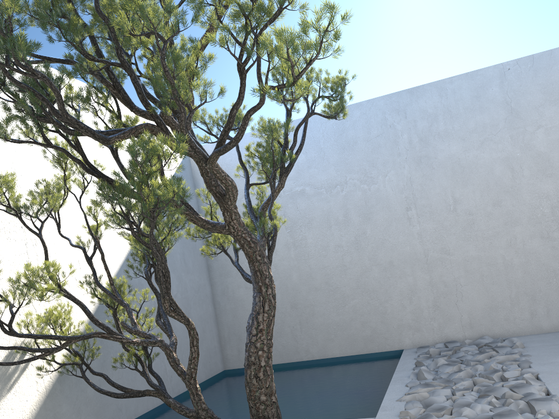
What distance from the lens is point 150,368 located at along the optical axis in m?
3.32

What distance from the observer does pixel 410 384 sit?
3.73 metres

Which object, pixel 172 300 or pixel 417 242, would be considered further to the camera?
pixel 417 242

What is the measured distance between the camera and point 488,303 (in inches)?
201

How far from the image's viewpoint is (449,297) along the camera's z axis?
17.1 feet

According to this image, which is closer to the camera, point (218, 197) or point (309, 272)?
point (218, 197)

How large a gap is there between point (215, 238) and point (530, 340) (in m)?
3.16

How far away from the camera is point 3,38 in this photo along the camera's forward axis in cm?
200

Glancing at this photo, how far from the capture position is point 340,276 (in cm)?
560

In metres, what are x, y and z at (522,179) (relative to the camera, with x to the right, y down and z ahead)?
(2.44, -0.30, 5.10)

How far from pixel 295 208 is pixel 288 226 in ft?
0.76

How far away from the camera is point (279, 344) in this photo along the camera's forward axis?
575 cm

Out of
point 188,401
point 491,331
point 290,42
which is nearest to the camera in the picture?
point 290,42

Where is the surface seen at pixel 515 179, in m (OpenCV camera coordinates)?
(2.38, -0.30, 5.12)

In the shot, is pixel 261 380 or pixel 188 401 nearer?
pixel 261 380

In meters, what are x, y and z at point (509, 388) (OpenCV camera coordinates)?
(1.49, 1.15, 3.17)

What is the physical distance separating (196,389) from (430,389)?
1.70 meters

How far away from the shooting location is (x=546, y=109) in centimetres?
509

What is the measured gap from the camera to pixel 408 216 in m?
5.42

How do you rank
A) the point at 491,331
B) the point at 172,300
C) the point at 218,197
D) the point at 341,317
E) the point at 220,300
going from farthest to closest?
the point at 220,300 → the point at 341,317 → the point at 491,331 → the point at 218,197 → the point at 172,300

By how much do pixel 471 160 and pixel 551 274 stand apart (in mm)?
1379

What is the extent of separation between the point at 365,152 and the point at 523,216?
174cm

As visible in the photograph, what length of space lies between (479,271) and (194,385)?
11.4ft
